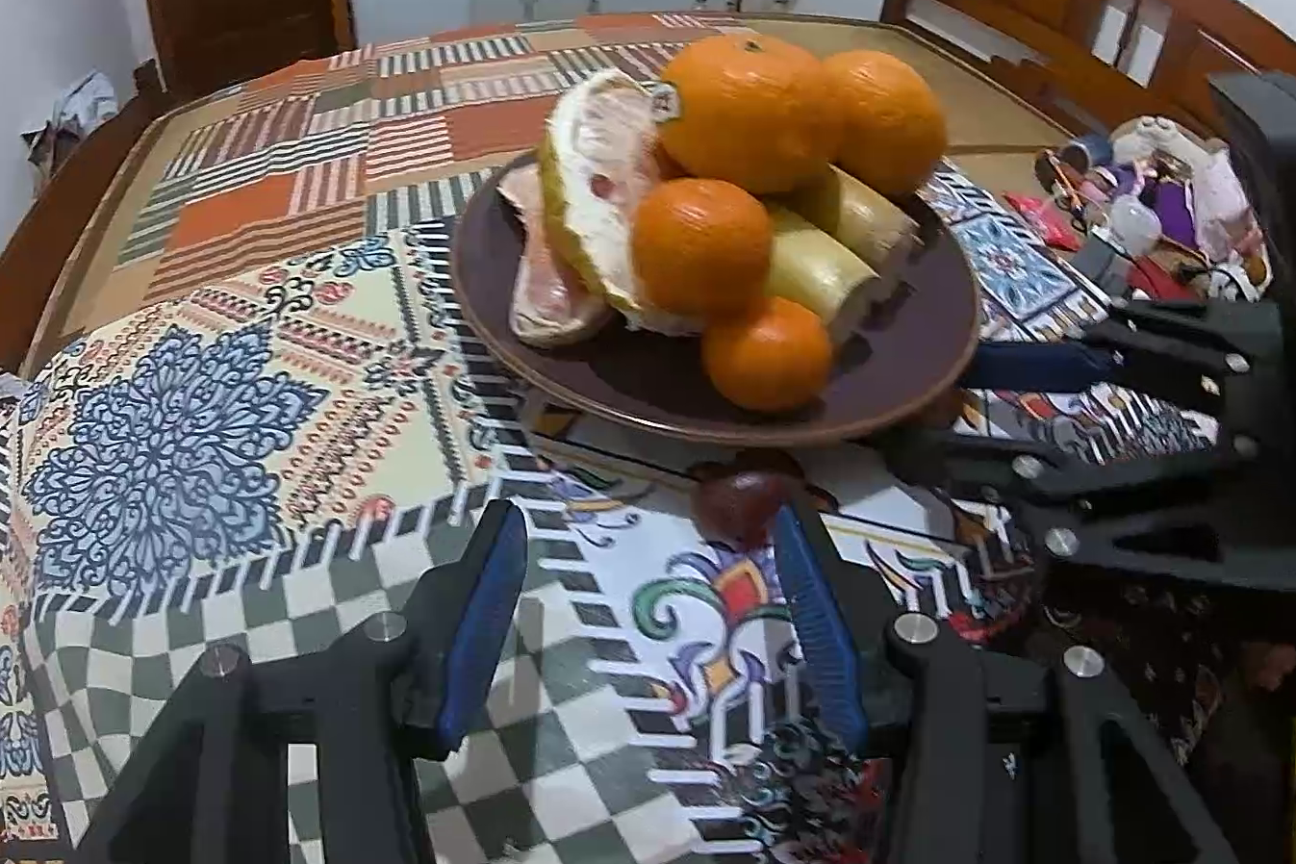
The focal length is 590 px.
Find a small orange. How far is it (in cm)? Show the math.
Location: (767, 357)
Edges: (714, 385), (826, 330)
Span in pixels = sqrt((826 - 714)^2 + (385 - 330)^2) = 125 px
True span: about 3.3 cm
Distance = focal length * true span / span in pixels = 590 * 3.3 / 125 = 15.6 cm
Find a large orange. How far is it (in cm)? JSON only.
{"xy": [746, 110], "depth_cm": 15.9}
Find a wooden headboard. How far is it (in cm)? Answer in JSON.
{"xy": [1072, 14], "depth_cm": 90.5}
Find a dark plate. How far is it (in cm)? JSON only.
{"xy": [911, 348], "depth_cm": 18.4}
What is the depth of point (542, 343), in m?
0.17
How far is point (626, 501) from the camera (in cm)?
15.8
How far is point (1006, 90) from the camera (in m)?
1.13
